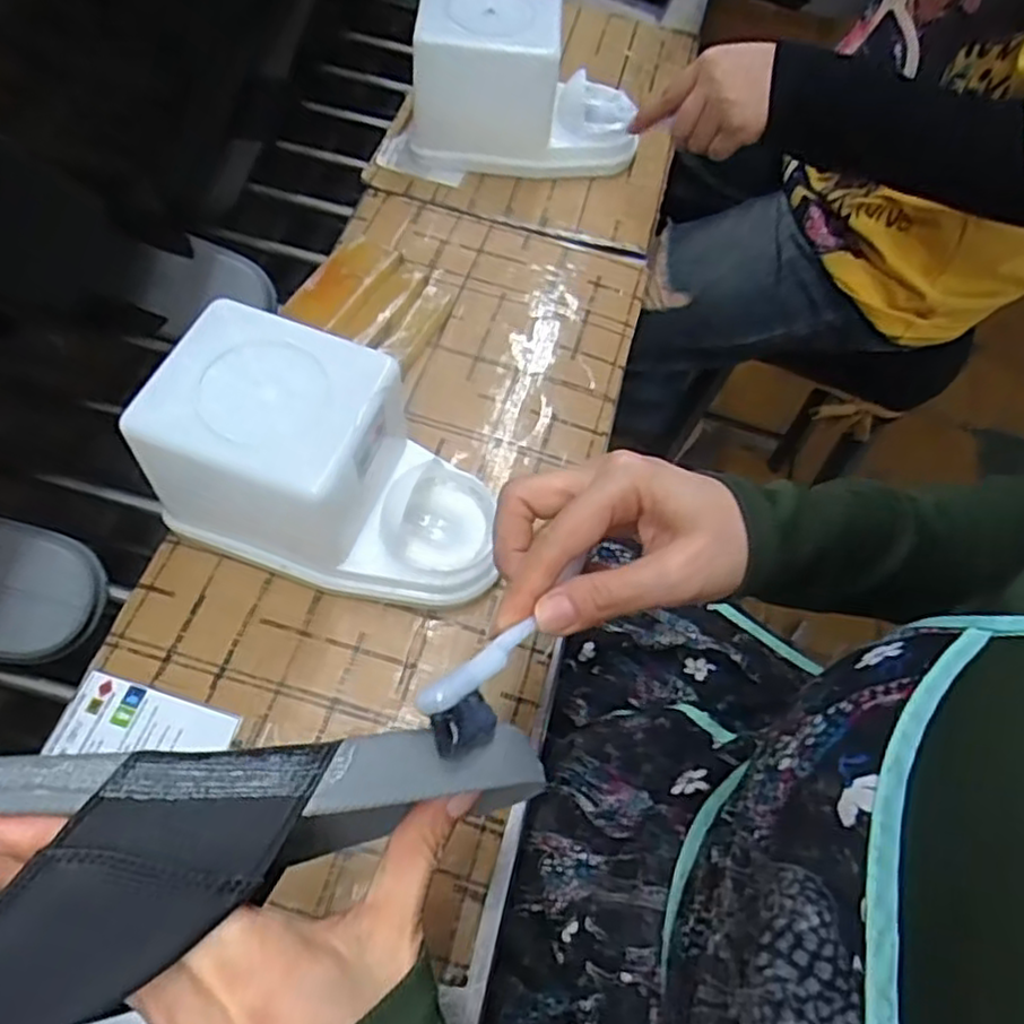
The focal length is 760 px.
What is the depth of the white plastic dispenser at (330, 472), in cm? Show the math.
Edge pixels: (120, 417), (491, 551)
Real size ≈ 21.7 cm
Apparent size = √((491 − 120)² + (551 − 417)²) = 394 px
Depth = focal length × real size / apparent size = 760 × 21.7 / 394 = 41.9 cm
